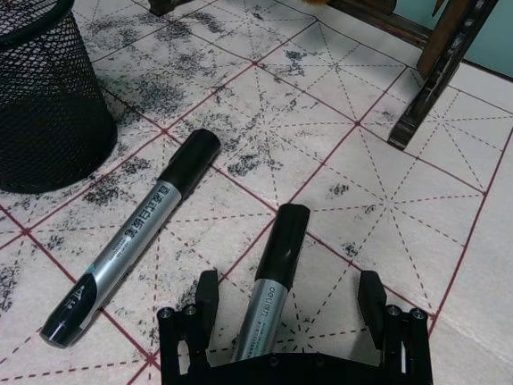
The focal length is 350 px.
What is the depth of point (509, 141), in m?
0.264
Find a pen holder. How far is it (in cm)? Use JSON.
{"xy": [38, 89], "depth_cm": 16.1}
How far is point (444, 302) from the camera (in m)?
0.184
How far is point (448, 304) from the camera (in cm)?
18.4
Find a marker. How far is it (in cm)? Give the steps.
Pixel: (272, 263)
Endpoints: (255, 279), (289, 288)
Size in the image = √((289 − 255)² + (288 − 279)²) = 35 px
Physical size ≈ 1.7 cm
Distance from the camera = focal length × physical size ÷ size in the image = 350 × 1.7 ÷ 35 = 17.0 cm
